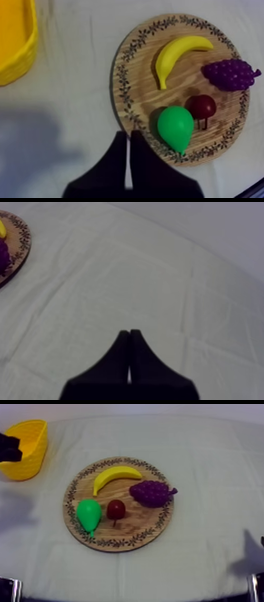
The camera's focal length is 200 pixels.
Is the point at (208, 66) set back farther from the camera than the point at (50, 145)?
yes
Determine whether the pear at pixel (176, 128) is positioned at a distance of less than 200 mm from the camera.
no
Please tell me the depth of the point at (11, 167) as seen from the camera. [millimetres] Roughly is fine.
around 323 mm
